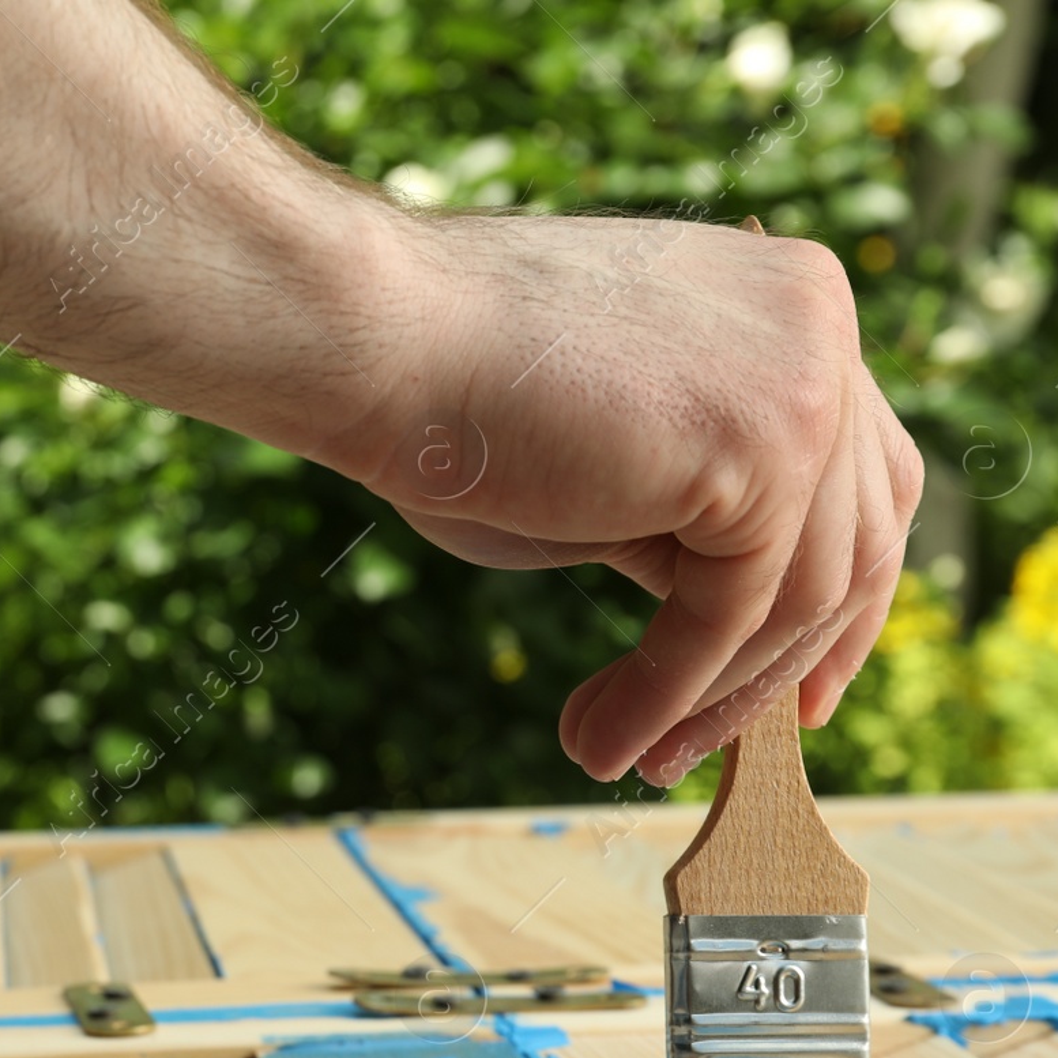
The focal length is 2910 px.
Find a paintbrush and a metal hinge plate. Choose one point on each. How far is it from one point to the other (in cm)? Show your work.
Paintbrush: at (767, 1005), depth ≈ 58.7 cm
Metal hinge plate: at (488, 1001), depth ≈ 72.8 cm
Offset in the image plane ≈ 4.3 cm
Depth offset = 72.8 - 58.7 = 14.1 cm
Total distance = sqrt(offset in the image plane^2 + depth offset^2) = sqrt(4.3^2 + 14.1^2) = 14.7 cm
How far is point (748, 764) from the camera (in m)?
0.60
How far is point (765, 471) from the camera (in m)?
0.57
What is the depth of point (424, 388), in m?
0.57
